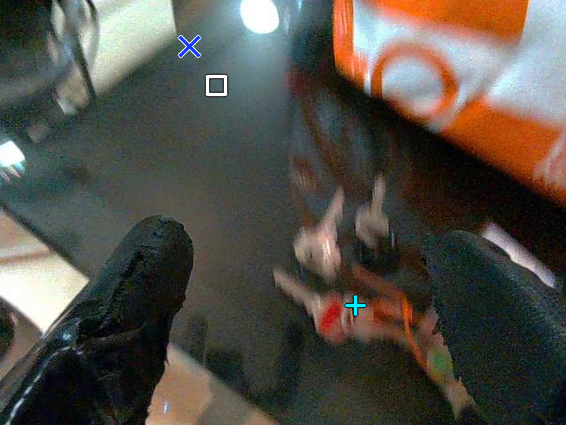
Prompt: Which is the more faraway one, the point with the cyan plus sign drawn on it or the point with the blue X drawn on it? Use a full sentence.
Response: For the point with the cyan plus sign drawn on it versus the point with the blue X drawn on it, the deeper object is the point with the blue X drawn on it.

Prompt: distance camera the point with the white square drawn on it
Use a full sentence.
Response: The range from the camera to the point with the white square drawn on it is 10 inches.

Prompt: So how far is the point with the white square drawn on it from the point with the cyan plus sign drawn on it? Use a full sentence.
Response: Taking depth into account, the point with the white square drawn on it and the point with the cyan plus sign drawn on it are 7 inches apart.

